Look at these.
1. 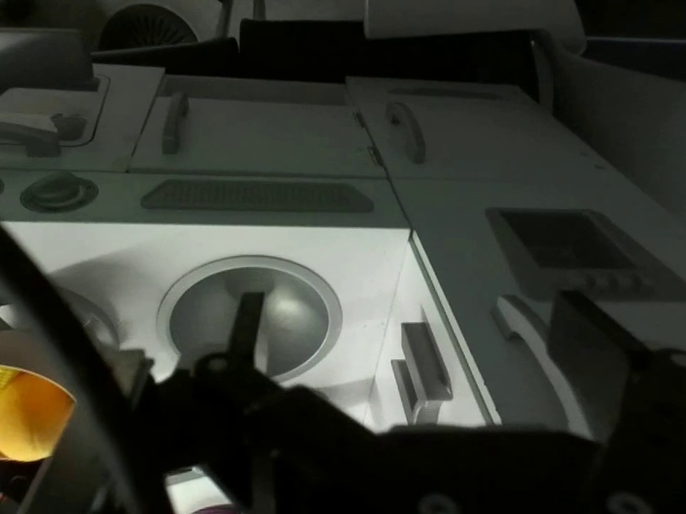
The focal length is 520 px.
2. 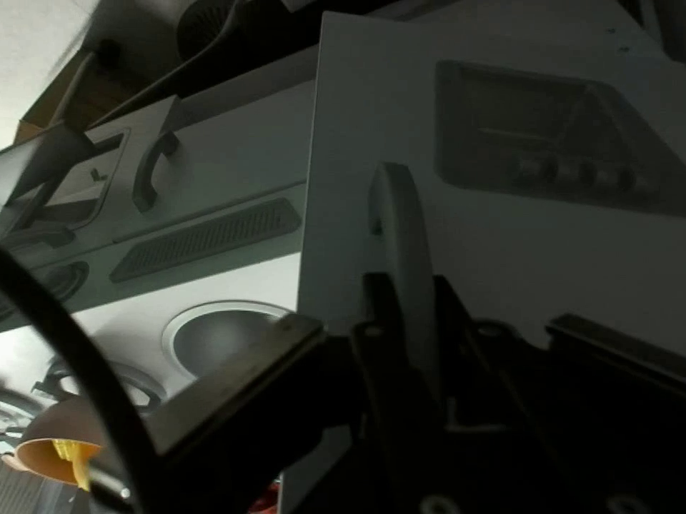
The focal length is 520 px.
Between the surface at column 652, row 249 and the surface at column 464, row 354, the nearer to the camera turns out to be the surface at column 464, row 354.
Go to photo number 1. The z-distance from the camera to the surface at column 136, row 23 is 111 cm.
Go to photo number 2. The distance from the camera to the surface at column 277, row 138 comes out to 53 cm.
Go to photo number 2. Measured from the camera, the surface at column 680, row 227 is 23 cm away.
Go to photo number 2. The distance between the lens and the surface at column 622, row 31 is 40 cm.
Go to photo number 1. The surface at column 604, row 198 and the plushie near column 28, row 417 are 53 cm apart.
